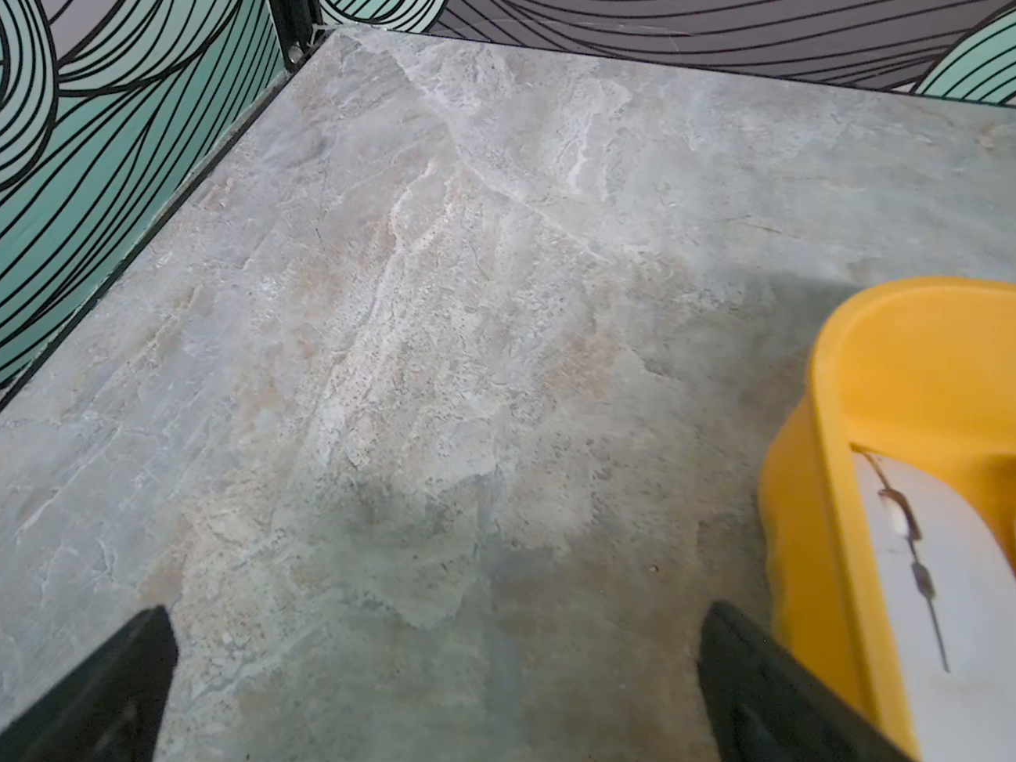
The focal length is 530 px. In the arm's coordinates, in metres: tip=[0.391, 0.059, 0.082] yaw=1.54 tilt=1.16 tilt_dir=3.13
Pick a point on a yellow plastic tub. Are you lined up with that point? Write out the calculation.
Yellow plastic tub: pixel (978, 380)
Where the gripper would land if it went straight down: (446, 684)
Error right in the picture: about 0.167 m
Error up in the picture: about 0.068 m
Picture right, in the arm's axes = (cos(yaw), sin(yaw)) = (cos(1.54), sin(1.54)) = (0.031, 1.000)
Picture up, in the arm's axes = (-sin(yaw), cos(yaw)) = (-1.000, 0.031)
Move = error right * picture right + error up * picture up = 0.167 * (0.031, 1.000) + 0.068 * (-1.000, 0.031) = (-0.063, 0.169) m
Target = tip + move = (0.391, 0.059) + (-0.063, 0.169) = (0.328, 0.228) m
Distance to move = sqrt((-0.063)^2 + 0.169^2) = 0.180 m
Lined up (within 0.02 m)? 0.180 >= 0.02, so no
